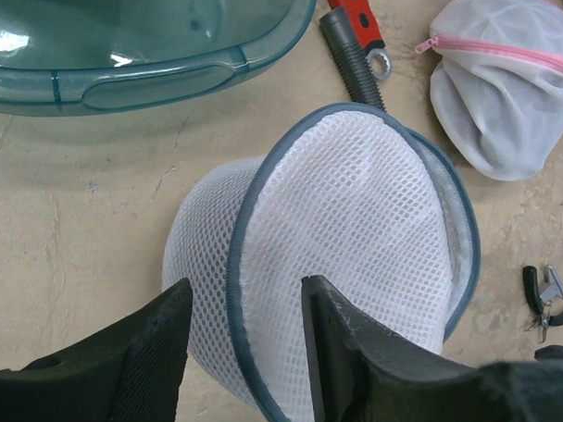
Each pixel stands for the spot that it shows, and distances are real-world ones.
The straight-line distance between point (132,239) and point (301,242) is 0.148 metres.
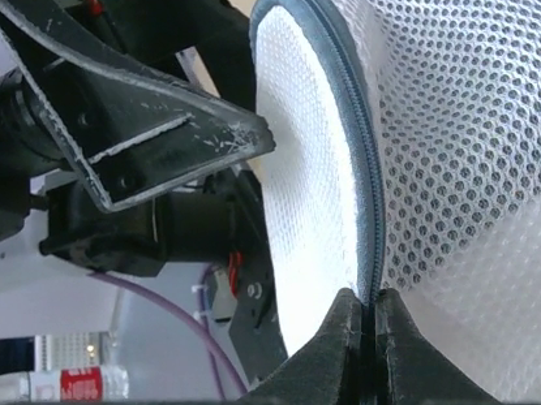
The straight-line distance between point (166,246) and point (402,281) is 0.360 metres.
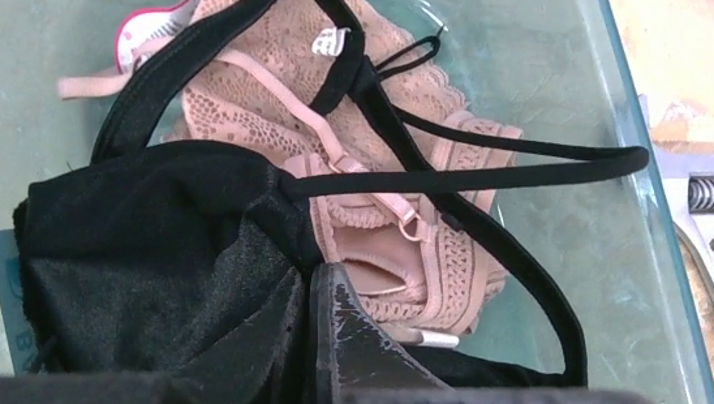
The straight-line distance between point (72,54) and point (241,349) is 0.232 metres.
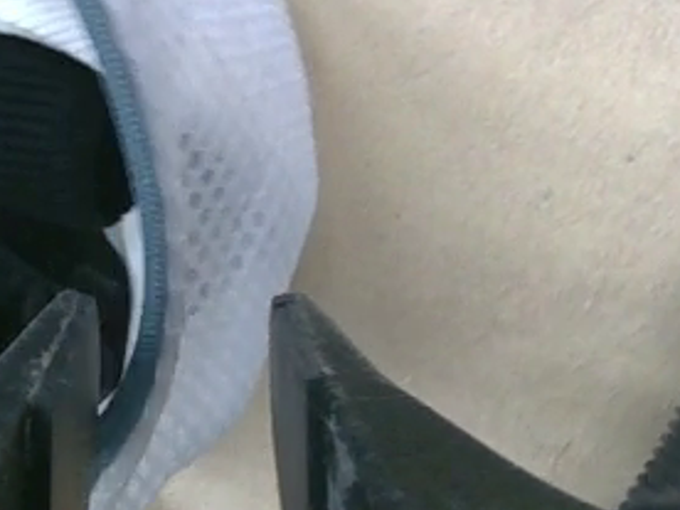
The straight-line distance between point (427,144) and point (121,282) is 0.102 metres.
